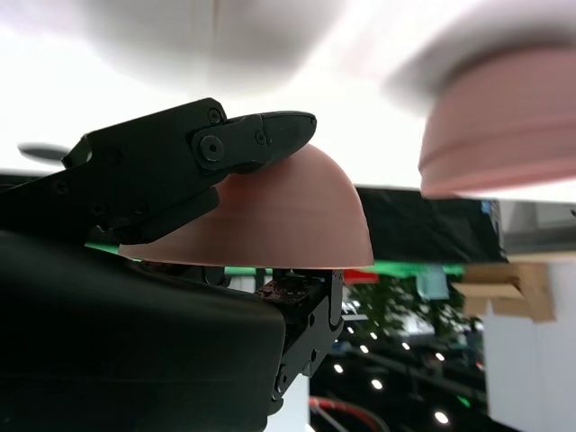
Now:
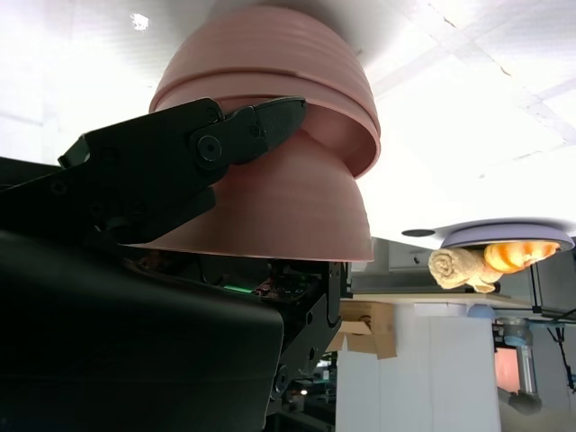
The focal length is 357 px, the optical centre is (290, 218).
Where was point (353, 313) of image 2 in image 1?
[496, 276]
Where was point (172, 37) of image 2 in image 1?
[405, 82]
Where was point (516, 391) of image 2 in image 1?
out of view
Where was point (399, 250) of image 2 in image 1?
[549, 204]
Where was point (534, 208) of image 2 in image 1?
out of view
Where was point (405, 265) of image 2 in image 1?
[558, 219]
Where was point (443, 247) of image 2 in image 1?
out of view
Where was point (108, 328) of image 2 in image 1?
on the gripper
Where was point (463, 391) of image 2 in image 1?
out of view
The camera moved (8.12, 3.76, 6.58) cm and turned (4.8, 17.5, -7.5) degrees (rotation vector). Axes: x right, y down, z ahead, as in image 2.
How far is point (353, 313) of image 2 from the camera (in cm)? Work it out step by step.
In image 1: (496, 276)
Lens distortion: small
Without the rotation = (496, 276) rotated by (-4.8, -17.5, 7.5) degrees = (362, 316)
Shift in x = 362 - 353 = 9 px, too small to triangulate
Estimated depth ≈ 206.3 cm
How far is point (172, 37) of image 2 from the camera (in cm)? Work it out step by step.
In image 1: (405, 82)
Lens distortion: small
Without the rotation = (405, 82) rotated by (-4.8, -17.5, 7.5) degrees = (304, 130)
Shift in x = 304 - 172 = 132 px
Pixels from centre = 304 - 290 = 14 px
Depth = (focal length · move right - pixels from centre · move ahead) / shift = (357 · 8.12 - 14 · 6.58) / 132 = (2898.84 - 92.12) / 132 = 2806.72 / 132 = 21.3 cm
